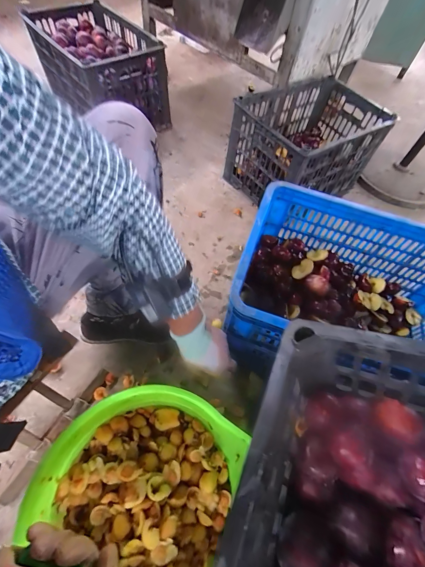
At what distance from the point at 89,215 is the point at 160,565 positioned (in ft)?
1.418

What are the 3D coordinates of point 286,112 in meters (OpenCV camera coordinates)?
(0.283, -0.655, 0.983)

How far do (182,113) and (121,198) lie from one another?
3.913 feet

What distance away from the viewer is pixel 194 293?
398mm

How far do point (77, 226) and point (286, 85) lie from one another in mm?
1059

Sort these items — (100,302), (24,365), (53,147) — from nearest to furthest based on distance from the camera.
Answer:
(53,147) → (24,365) → (100,302)

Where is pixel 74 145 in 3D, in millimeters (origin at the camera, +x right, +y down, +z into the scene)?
(-122, -122, 231)

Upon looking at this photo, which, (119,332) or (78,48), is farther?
(78,48)

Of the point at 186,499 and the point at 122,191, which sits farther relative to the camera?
the point at 186,499

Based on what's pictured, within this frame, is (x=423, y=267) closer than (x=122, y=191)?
No

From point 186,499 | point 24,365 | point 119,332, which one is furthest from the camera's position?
point 119,332

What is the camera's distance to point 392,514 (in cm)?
28.7

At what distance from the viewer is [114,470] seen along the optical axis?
370 millimetres

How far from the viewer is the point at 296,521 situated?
285 mm

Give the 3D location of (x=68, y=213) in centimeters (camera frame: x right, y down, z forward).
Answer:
(-14.8, -7.2, 26.9)

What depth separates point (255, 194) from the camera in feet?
3.248

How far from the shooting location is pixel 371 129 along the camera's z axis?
82.1 cm

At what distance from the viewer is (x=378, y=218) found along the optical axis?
0.570 meters

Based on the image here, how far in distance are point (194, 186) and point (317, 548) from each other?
41.12 inches

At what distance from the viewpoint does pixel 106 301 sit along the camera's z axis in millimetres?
540

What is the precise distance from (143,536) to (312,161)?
0.940 metres

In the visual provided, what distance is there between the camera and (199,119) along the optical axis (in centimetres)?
127.3

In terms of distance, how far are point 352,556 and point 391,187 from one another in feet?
4.210
